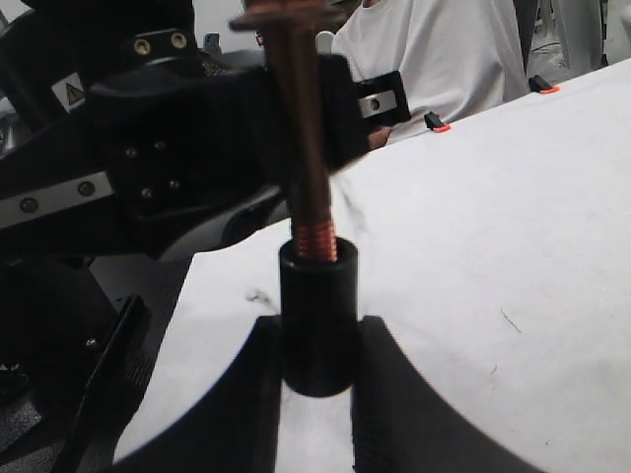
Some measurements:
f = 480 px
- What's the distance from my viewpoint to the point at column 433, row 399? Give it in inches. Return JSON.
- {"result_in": 3}
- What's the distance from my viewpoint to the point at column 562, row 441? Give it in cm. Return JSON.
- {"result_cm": 21}
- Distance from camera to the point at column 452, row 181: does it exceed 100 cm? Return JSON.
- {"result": false}
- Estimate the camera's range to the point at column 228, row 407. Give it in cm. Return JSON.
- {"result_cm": 8}
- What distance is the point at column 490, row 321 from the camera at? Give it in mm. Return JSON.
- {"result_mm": 295}
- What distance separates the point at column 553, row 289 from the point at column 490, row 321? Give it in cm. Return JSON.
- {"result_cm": 5}
